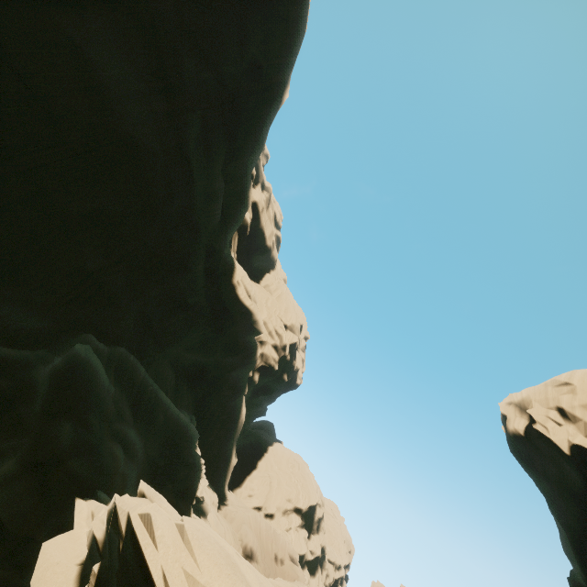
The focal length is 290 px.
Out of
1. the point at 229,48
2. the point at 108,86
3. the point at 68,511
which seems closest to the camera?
the point at 68,511

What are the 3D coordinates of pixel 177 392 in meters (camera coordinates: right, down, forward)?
(-9.62, 8.18, 24.34)

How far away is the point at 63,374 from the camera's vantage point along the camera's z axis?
36.0ft

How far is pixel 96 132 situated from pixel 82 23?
3.95 m

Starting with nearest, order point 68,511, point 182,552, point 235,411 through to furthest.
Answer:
1. point 182,552
2. point 68,511
3. point 235,411

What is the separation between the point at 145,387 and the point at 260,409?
41.5m

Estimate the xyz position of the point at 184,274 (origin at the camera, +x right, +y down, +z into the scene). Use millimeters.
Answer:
(-7829, -1354, 21141)

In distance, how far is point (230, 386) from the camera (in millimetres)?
32719

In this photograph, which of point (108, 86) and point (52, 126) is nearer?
point (52, 126)

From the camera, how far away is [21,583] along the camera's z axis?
9.55 metres

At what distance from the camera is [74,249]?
14570mm

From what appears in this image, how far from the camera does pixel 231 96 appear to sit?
671 inches

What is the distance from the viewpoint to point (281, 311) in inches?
1937

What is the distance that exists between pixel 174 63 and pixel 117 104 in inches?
134

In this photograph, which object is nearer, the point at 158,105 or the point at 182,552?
the point at 182,552

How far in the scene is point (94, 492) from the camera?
35.7ft

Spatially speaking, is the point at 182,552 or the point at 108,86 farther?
the point at 108,86

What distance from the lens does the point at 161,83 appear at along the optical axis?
13.7 meters

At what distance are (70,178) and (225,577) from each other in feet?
52.2

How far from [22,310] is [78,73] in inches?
419

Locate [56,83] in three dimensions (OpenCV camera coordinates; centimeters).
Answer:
(-1013, -899, 1254)

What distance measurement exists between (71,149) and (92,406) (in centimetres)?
1138

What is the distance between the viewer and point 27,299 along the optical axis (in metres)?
12.8
